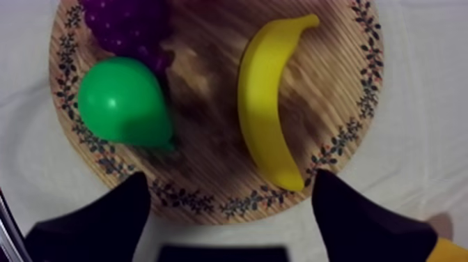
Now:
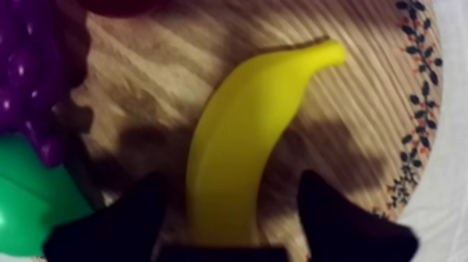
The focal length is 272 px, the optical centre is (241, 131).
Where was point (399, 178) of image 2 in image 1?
[363, 97]
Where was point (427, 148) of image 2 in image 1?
[379, 78]
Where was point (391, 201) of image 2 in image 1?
[361, 113]
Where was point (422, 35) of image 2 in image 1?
[364, 11]
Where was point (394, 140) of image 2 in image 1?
[355, 71]
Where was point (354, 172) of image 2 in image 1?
[333, 91]
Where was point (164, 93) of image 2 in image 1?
[221, 42]
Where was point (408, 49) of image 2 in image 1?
[356, 19]
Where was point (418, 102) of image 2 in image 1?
[367, 49]
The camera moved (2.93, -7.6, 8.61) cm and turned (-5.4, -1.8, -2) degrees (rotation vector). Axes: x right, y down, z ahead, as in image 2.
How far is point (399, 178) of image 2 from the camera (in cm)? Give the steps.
Same point in image 1: (363, 97)
Lens distortion: too large to triangulate
Estimated depth ~ 13.6 cm
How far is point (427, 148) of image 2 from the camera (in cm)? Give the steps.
Same point in image 1: (379, 78)
Lens distortion: too large to triangulate
Estimated depth ~ 13.1 cm
